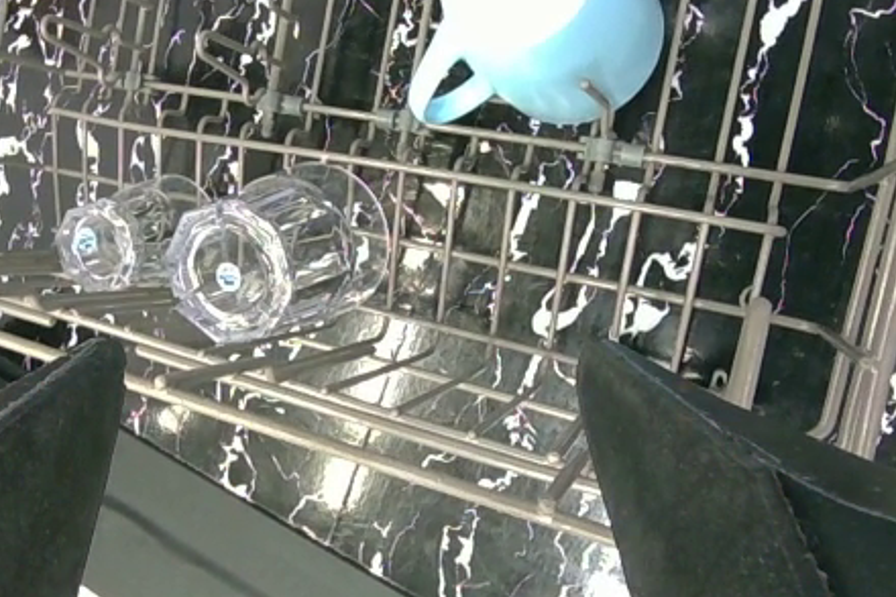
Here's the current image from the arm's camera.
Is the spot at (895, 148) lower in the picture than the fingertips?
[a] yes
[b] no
b
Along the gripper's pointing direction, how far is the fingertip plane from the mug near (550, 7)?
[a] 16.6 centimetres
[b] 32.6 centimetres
a
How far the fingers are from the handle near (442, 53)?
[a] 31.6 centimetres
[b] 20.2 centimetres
b
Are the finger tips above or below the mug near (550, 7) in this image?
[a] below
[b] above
a
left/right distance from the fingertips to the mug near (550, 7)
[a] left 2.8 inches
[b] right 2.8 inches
b
